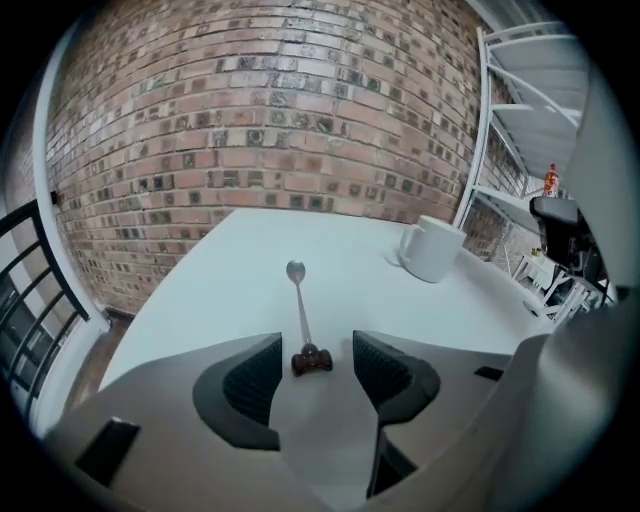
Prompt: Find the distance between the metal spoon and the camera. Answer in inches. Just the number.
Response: 6.2

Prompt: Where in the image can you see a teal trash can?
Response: not found

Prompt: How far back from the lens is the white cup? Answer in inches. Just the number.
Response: 7.8

